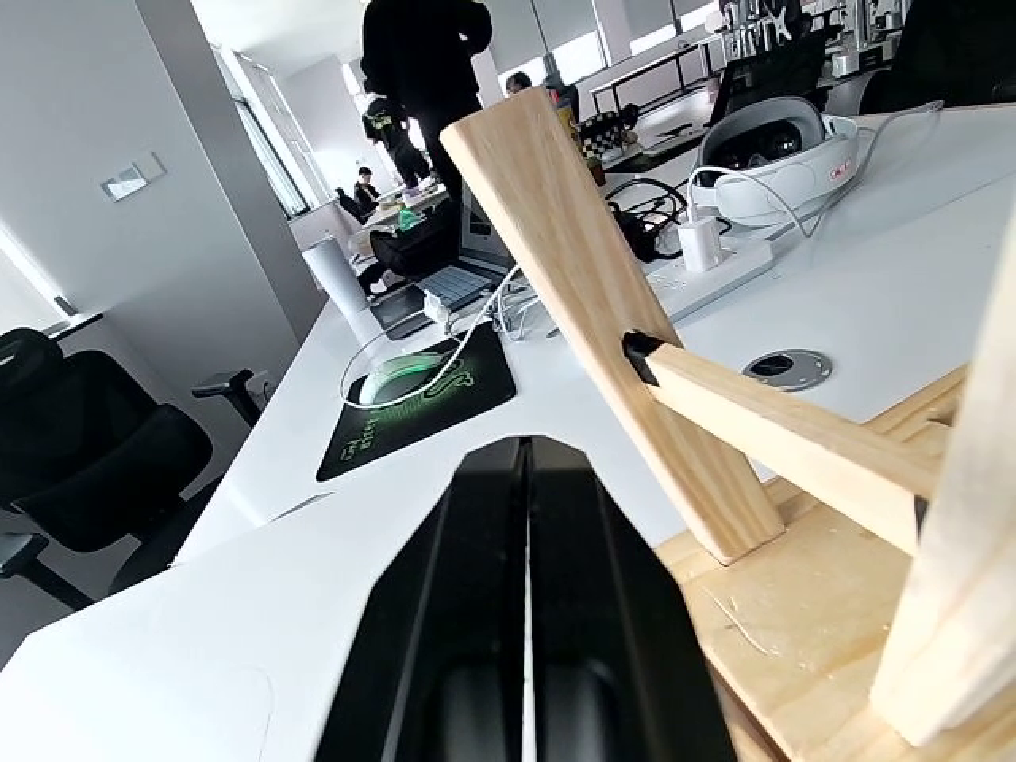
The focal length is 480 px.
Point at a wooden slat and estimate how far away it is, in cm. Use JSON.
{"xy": [513, 151], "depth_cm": 15.8}
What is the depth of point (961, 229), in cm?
42.4
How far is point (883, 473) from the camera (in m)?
0.101
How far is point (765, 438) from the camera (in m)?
0.126
